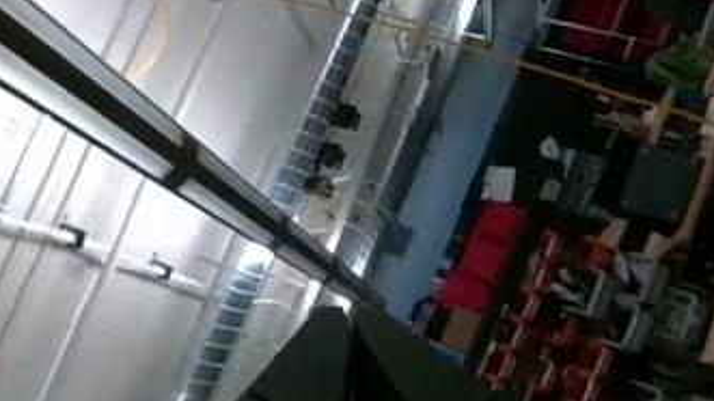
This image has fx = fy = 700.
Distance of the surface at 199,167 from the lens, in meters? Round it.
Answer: Roughly 2.41 m from the viewpoint.
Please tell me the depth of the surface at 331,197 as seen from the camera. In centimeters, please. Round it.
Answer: I'd estimate 465 cm.
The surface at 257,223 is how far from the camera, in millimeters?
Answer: The surface at 257,223 sits about 3041 mm away.
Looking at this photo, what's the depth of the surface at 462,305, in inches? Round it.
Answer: About 90 in.
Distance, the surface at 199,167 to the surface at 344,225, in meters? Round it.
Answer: They're about 2.36 m apart.
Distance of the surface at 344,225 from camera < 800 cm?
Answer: yep
